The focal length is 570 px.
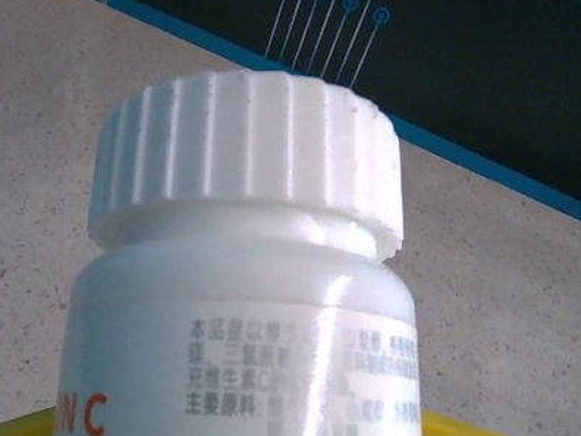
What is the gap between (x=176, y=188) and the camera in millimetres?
59

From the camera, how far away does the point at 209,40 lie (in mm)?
701

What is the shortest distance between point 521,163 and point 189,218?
65.7 centimetres

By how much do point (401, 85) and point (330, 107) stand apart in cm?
62.4

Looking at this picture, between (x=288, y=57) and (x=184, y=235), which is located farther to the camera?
(x=288, y=57)

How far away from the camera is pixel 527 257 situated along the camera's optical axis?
52.4cm

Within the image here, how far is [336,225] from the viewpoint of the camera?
64mm

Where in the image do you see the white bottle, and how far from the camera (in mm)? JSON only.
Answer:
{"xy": [250, 358], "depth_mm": 54}

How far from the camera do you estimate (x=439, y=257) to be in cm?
48.3

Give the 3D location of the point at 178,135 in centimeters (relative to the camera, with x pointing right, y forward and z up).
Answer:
(-1.2, 6.1, 0.9)

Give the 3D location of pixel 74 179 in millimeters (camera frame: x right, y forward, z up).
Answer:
(-163, 414, 29)

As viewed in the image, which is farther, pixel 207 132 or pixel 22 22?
pixel 22 22

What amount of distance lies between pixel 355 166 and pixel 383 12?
610 millimetres

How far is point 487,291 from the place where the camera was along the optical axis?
46.9 centimetres

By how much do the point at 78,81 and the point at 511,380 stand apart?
1.434ft

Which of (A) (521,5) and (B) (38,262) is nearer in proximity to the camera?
(B) (38,262)

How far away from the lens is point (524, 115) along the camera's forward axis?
63.4cm

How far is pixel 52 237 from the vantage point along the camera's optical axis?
1.199 ft
